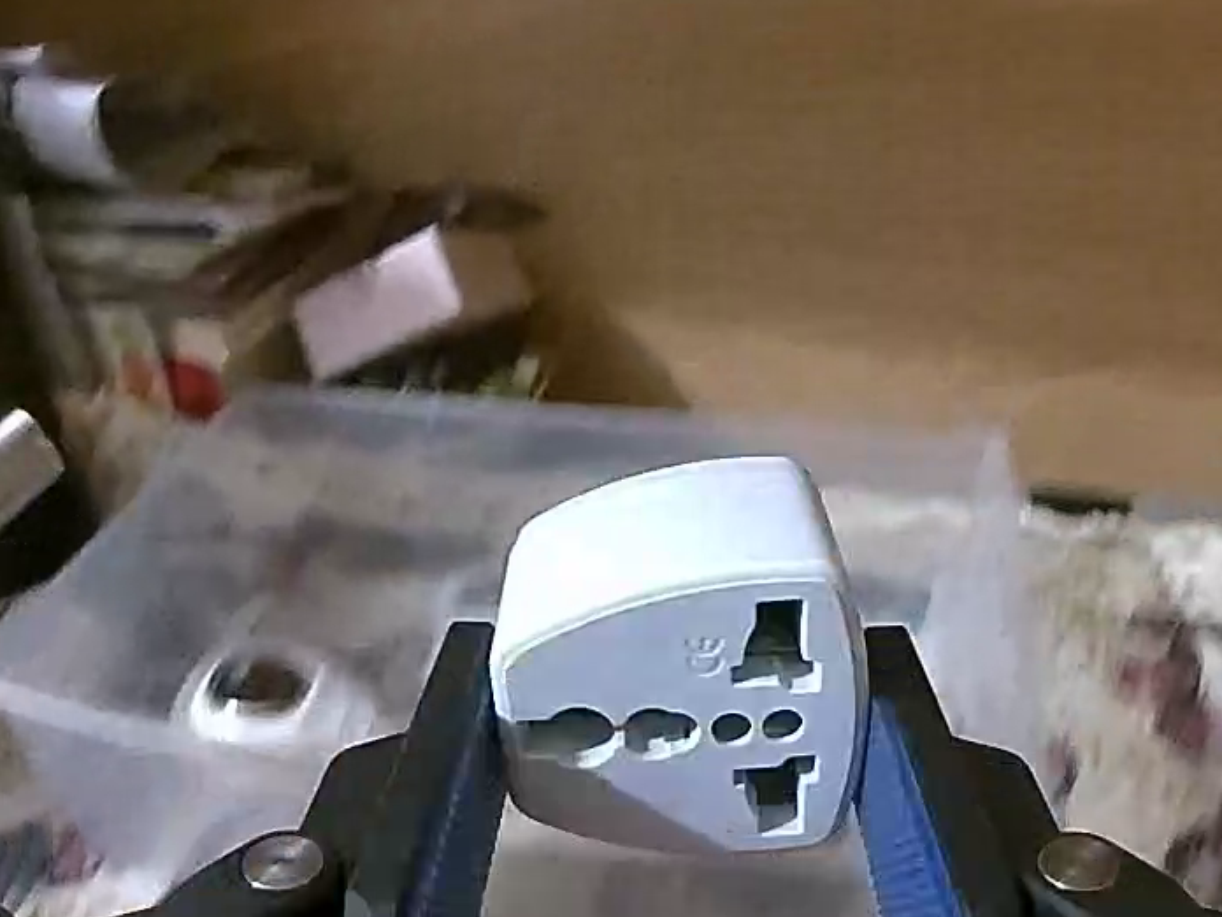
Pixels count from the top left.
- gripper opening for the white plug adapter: 3.6 cm
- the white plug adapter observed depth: 10.1 cm
